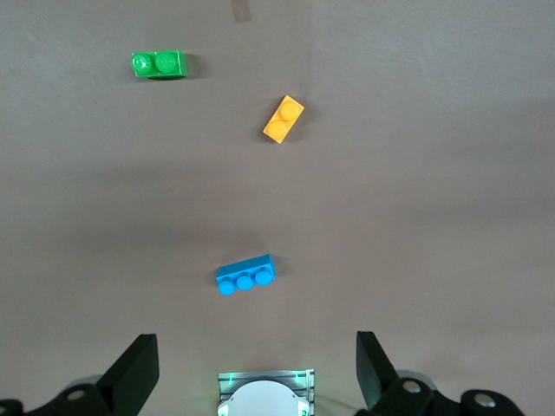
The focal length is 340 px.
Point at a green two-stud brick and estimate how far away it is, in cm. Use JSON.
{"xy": [159, 64], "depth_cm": 44.2}
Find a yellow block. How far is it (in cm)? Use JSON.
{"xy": [290, 108], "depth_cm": 46.6}
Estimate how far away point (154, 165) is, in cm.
53.4
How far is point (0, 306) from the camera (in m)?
0.604
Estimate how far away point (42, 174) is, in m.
0.531
